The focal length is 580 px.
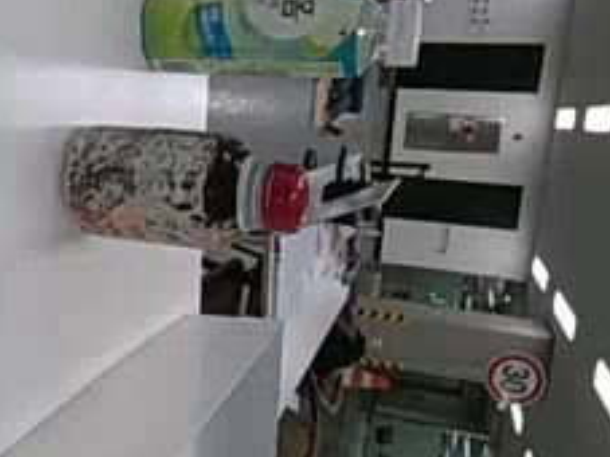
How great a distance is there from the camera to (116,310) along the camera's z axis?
39.5cm

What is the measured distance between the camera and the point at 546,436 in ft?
26.007

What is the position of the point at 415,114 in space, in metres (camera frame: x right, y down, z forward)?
(1.989, -2.094, 11.044)

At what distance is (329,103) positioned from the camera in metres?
5.287

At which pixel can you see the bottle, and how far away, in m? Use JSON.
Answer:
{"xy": [159, 184], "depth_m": 0.293}

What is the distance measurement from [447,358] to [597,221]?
9.514 ft

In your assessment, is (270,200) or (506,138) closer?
(270,200)

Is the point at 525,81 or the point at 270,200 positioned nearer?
the point at 270,200

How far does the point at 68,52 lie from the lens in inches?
12.21

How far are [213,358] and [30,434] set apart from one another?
0.142m

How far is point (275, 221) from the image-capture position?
0.304 metres

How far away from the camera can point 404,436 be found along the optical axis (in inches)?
496.47

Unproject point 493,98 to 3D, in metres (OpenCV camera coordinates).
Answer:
(3.262, -2.281, 10.673)

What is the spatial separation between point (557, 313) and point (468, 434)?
5.313 m

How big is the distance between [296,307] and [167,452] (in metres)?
1.233

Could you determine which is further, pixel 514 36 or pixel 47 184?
pixel 514 36

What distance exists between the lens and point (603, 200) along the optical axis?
267.14 inches

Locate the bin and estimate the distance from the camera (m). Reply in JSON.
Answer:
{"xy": [135, 444], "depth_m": 0.299}

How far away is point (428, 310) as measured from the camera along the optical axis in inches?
348.91
